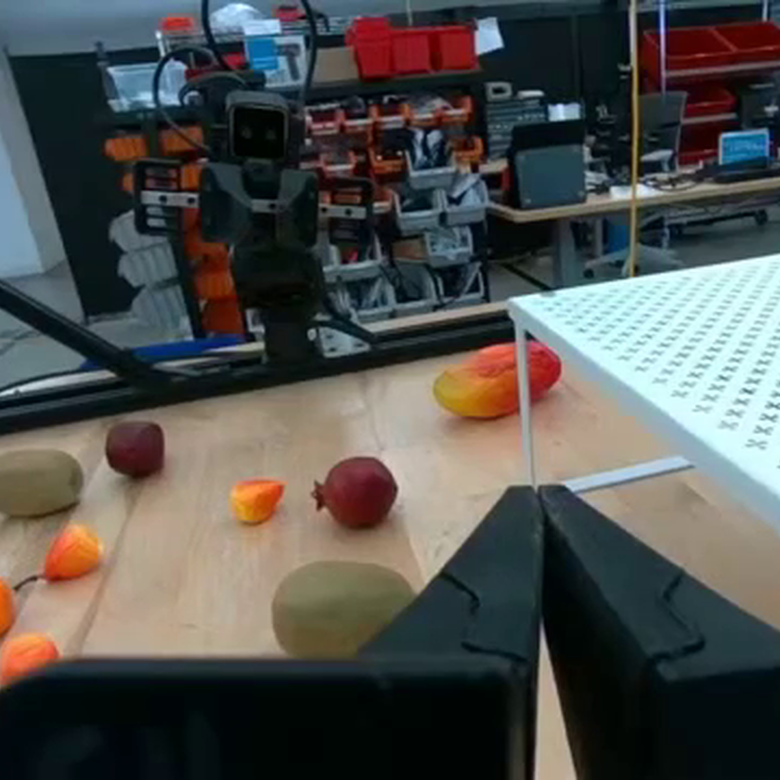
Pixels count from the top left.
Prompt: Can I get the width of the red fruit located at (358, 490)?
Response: 4.7 centimetres or so.

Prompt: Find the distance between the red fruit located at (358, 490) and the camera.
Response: Depth: 45.1 centimetres.

